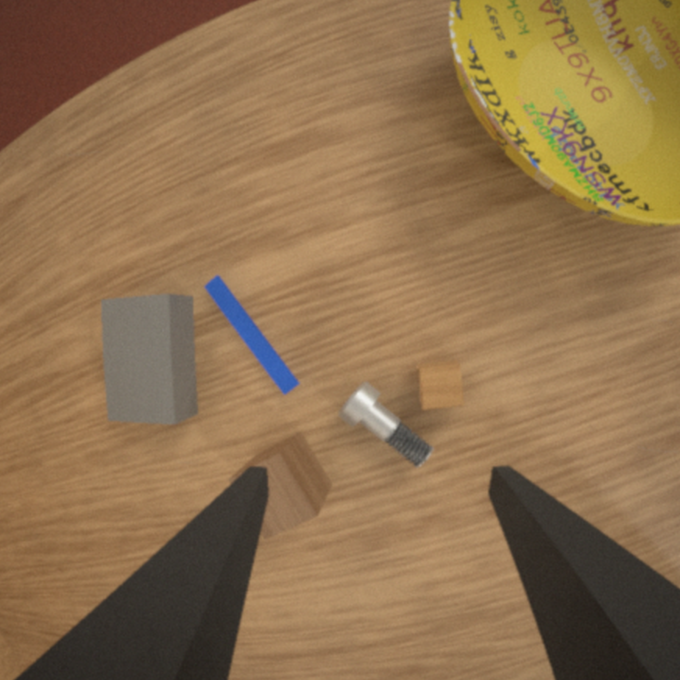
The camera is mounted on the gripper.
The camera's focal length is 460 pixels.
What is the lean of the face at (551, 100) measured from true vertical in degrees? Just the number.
90
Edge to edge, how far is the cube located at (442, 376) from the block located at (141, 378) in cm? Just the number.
13.7
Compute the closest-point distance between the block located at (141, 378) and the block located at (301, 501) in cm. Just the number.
4.6
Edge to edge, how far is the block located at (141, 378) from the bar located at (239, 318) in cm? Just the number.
1.1
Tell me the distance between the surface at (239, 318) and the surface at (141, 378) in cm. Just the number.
6.9
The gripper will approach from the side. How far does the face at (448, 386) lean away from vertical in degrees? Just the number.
90
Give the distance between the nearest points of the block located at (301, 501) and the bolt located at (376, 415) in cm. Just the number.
2.8
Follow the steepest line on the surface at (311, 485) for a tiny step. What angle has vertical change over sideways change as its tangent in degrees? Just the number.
90
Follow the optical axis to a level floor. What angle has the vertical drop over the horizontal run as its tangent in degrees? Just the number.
82
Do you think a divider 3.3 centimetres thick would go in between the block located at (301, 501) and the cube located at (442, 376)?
yes
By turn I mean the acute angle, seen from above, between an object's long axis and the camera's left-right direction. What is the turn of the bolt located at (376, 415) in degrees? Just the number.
38
